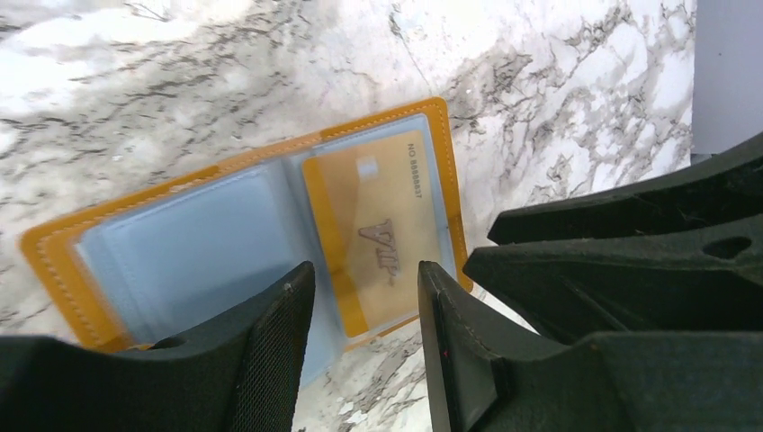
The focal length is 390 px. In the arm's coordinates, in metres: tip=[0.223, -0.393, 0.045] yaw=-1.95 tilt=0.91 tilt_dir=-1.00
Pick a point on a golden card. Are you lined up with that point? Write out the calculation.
Golden card: at (369, 184)
Spot straight below the gripper: (338, 257)
Offset right in the picture ~ 0.012 m
Offset up in the picture ~ 0.031 m
Picture right, in the arm's axes = (cos(yaw), sin(yaw)) = (cos(-1.95), sin(-1.95)) = (-0.370, -0.929)
Picture up, in the arm's axes = (-sin(yaw), cos(yaw)) = (0.929, -0.370)
Move = offset right * picture right + offset up * picture up = 0.012 * (-0.370, -0.929) + 0.031 * (0.929, -0.370) = (0.024, -0.023) m
Goal = tip + move = (0.223, -0.393) + (0.024, -0.023) = (0.247, -0.416) m
Length of the move = sqrt(0.024**2 + (-0.023)**2) = 0.033 m
Lined up (within 0.02 m)? 0.033 >= 0.02, so no
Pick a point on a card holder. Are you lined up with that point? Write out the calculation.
Card holder: at (149, 261)
Spot straight below the gripper: (338, 257)
Offset right in the picture ~ -0.069 m
Offset up in the picture ~ 0.010 m
Picture right, in the arm's axes = (cos(yaw), sin(yaw)) = (cos(-1.95), sin(-1.95)) = (-0.370, -0.929)
Picture up, in the arm's axes = (-sin(yaw), cos(yaw)) = (0.929, -0.370)
Move = offset right * picture right + offset up * picture up = -0.069 * (-0.370, -0.929) + 0.010 * (0.929, -0.370) = (0.035, 0.060) m
Goal = tip + move = (0.223, -0.393) + (0.035, 0.060) = (0.258, -0.333) m
Length of the move = sqrt(0.035**2 + 0.060**2) = 0.069 m
Lined up (within 0.02 m)? 0.069 >= 0.02, so no
